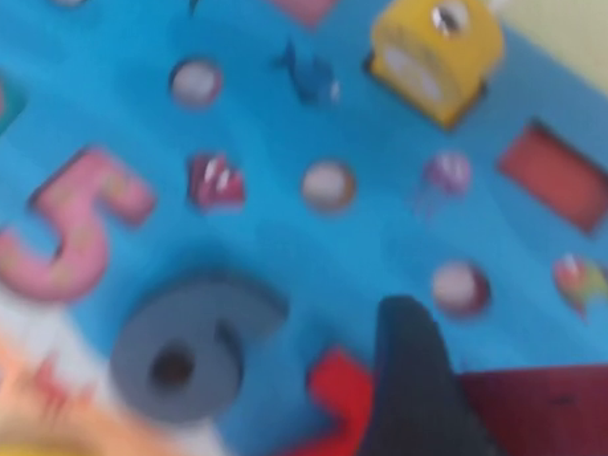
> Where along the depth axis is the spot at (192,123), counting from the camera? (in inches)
6.9 inches, roughly.
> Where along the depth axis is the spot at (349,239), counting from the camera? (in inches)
6.8 inches, roughly.
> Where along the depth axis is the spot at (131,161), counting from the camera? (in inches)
7.0 inches, roughly.
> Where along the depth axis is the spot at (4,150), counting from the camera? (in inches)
7.1 inches, roughly.
